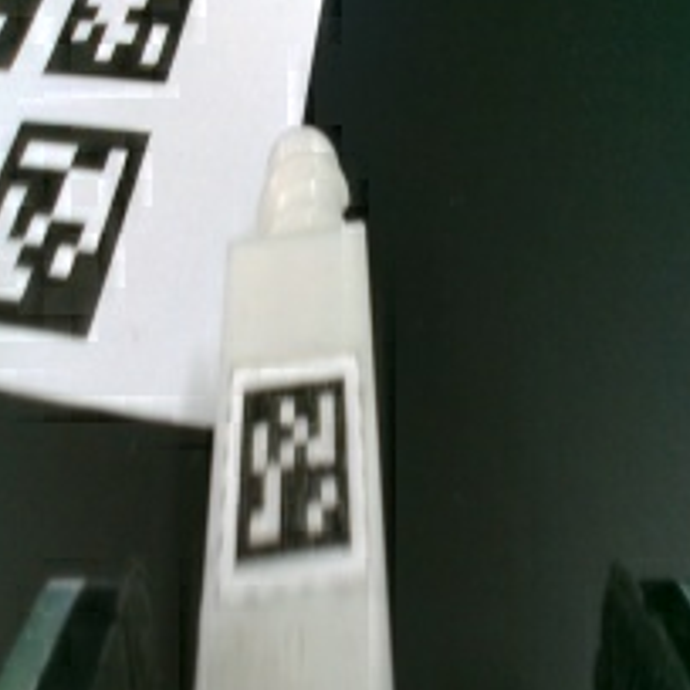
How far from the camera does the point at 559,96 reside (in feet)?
0.56

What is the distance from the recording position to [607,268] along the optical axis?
14.6 centimetres

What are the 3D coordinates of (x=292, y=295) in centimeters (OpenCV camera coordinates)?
(-1.1, -0.6, 11.1)

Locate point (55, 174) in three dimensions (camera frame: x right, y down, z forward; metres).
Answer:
(-0.093, -0.031, 0.174)

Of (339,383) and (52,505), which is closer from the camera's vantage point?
(339,383)

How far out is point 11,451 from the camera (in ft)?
0.45

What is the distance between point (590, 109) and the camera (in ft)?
0.55

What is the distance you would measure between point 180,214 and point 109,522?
58mm

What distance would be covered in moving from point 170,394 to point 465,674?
82 mm

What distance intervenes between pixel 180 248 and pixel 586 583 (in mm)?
118

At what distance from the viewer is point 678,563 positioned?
4.57 inches

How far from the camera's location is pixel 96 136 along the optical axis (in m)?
0.18

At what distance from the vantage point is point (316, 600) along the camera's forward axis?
0.09m

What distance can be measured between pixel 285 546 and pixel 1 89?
16.6cm

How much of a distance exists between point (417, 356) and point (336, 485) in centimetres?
5.1

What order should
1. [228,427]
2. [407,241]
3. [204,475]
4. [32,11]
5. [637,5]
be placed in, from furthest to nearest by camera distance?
[32,11] → [637,5] → [407,241] → [204,475] → [228,427]

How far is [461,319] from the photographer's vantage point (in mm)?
143

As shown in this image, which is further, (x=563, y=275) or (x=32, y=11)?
(x=32, y=11)

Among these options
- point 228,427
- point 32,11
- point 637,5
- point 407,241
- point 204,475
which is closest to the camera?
point 228,427

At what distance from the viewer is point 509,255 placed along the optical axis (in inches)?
5.89

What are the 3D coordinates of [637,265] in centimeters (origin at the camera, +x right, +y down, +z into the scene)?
(7.9, -1.2, 14.5)

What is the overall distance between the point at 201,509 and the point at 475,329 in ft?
0.24

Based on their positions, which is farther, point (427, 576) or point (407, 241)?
point (407, 241)
